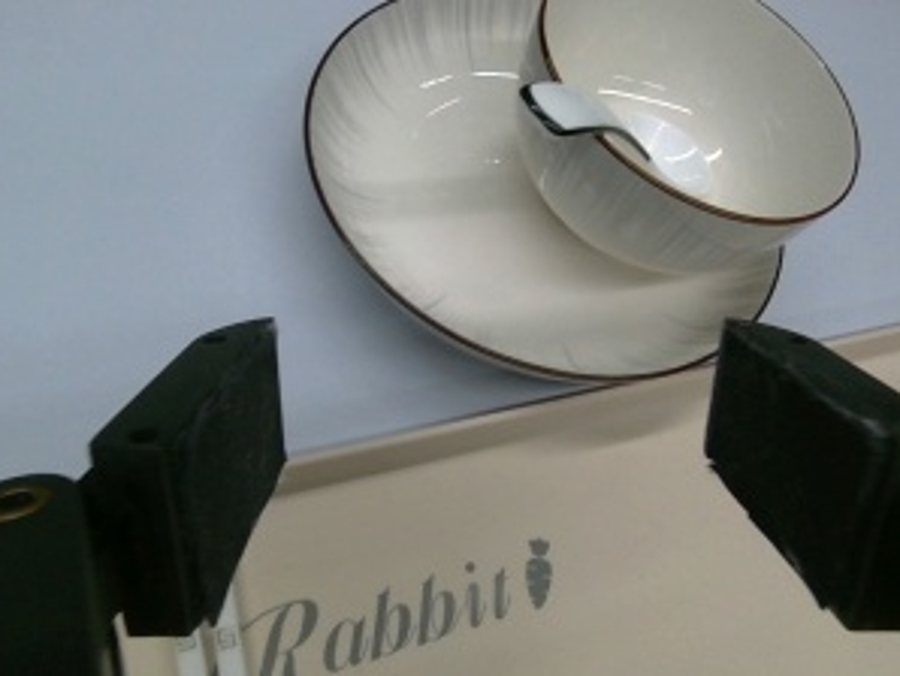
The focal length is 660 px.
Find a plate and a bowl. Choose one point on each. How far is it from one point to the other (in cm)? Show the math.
Plate: pixel (454, 233), depth ≈ 24.1 cm
Bowl: pixel (717, 82), depth ≈ 24.5 cm
Offset in the image plane ≈ 11.5 cm
Depth offset = 24.5 - 24.1 = 0.4 cm
Straight-line distance = √(offset in the image plane² + depth offset²) = √(11.5² + 0.4²) = 11.5 cm
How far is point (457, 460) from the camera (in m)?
0.204
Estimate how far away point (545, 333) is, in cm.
23.0
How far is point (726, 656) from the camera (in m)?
0.200
